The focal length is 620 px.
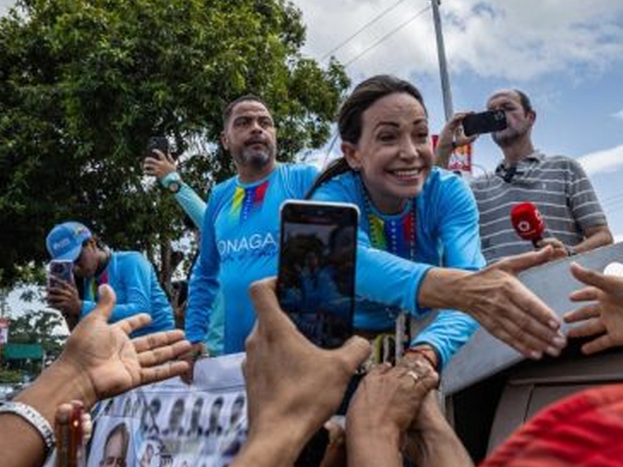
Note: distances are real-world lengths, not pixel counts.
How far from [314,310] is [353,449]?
34 cm

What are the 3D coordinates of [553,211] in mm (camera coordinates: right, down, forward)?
(1485, -139, 3707)

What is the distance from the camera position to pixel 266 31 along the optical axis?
527 inches

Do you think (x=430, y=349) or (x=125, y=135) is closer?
(x=430, y=349)

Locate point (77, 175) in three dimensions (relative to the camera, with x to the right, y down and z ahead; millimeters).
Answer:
(-4295, -1105, 11923)

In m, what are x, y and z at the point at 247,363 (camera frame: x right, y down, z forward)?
(-0.13, 0.28, 1.37)

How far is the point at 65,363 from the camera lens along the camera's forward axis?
1661 millimetres

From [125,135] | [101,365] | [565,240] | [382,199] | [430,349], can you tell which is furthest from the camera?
[125,135]

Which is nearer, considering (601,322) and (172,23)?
(601,322)

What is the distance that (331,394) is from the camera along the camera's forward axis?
1.28 metres

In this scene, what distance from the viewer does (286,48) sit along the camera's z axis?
14268 mm

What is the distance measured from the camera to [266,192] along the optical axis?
12.5 ft

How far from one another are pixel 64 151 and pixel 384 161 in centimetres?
1034

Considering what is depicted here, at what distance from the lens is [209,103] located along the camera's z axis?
10634mm

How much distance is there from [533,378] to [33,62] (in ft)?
44.0

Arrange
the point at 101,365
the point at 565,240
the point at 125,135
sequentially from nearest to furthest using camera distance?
1. the point at 101,365
2. the point at 565,240
3. the point at 125,135

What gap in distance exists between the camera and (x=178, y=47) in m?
10.5

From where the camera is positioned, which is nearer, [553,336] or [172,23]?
[553,336]

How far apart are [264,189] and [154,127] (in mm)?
7407

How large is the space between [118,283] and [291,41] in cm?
1112

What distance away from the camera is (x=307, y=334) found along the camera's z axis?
1571 mm

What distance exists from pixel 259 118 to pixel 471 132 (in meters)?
1.41

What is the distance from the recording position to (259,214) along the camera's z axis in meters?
3.64
